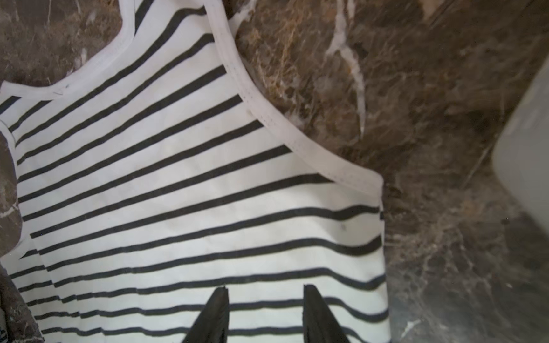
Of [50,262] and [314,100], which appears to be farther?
[50,262]

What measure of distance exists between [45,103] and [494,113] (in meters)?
0.33

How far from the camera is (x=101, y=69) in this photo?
16.6 cm

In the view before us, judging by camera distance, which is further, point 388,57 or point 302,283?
point 302,283

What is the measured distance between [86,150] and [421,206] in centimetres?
25.7

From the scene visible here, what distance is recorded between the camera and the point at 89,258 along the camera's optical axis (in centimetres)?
20.3

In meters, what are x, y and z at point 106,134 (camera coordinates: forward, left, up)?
(0.173, 0.141, 0.029)

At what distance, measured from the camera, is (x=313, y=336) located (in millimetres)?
75

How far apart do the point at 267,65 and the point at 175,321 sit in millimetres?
202

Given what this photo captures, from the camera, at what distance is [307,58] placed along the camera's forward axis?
0.393ft

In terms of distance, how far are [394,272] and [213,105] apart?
0.14 m

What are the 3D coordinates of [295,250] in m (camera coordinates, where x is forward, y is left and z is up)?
(0.136, -0.013, -0.047)

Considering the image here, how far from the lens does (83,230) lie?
7.88 inches

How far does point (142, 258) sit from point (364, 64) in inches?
8.34

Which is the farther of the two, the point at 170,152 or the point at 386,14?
the point at 170,152

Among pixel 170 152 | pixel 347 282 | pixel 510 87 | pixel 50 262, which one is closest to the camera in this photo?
pixel 510 87

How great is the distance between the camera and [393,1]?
10.5cm

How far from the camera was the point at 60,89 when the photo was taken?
0.606 ft

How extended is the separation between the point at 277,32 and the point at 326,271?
0.13 meters

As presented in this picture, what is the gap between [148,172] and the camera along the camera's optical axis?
165 millimetres

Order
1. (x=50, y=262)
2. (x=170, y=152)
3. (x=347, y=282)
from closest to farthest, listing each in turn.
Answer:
(x=347, y=282) → (x=170, y=152) → (x=50, y=262)

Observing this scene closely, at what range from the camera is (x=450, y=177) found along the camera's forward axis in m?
0.11

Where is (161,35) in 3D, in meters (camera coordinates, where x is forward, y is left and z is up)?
(0.143, 0.077, 0.086)
